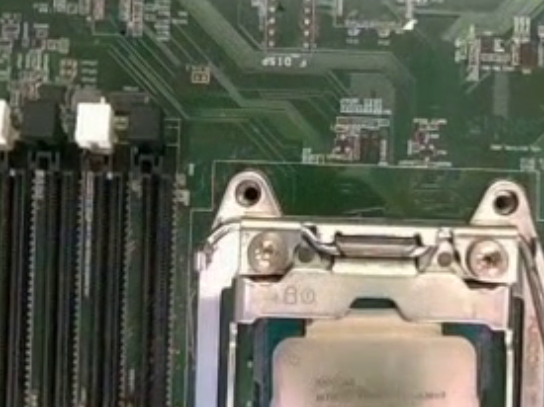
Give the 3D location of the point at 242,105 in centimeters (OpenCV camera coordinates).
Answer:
(-0.6, -2.1, 17.1)

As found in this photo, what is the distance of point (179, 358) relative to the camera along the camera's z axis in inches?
6.73

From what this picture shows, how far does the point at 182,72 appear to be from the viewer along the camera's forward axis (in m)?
0.172

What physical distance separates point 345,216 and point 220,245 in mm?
27

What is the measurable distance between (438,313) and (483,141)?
0.039 m

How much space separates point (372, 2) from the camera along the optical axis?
0.170 metres

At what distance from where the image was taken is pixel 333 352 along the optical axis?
163mm

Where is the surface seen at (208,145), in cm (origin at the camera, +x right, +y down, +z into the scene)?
(-1.3, -1.3, 17.2)

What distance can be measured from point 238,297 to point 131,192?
3.2cm

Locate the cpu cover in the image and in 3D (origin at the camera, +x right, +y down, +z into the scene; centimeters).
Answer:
[378, 289], at (2.2, 1.8, 16.3)

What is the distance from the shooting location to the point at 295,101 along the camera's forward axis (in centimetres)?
17.1

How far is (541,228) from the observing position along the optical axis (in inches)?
6.58

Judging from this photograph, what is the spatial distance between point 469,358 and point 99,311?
0.079 m

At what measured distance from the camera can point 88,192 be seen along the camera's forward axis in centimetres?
17.0

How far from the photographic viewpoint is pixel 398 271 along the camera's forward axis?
16.3 centimetres
